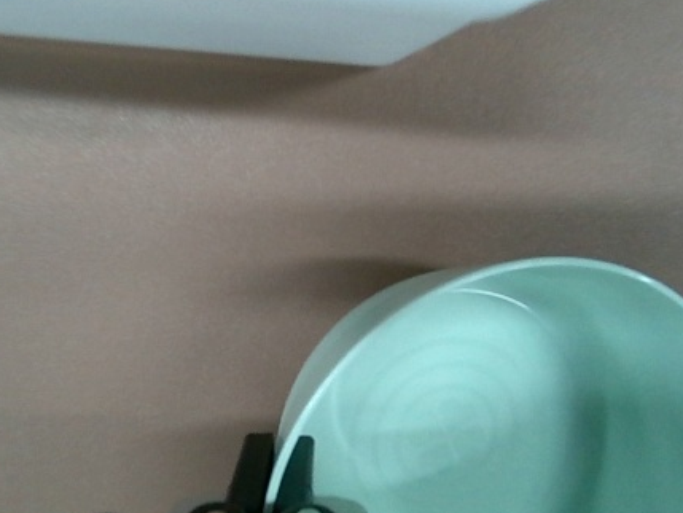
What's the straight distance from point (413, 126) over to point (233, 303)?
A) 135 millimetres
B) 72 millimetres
B) 72 millimetres
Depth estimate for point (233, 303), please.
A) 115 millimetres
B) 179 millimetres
B) 179 millimetres
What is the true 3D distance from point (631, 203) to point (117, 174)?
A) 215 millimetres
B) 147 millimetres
B) 147 millimetres
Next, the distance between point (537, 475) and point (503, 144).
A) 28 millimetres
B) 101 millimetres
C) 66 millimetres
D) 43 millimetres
B) 101 millimetres
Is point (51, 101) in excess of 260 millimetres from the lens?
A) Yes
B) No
B) No
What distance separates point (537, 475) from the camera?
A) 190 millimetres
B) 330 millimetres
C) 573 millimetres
A) 190 millimetres
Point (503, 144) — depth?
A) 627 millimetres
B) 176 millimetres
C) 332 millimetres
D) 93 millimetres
B) 176 millimetres
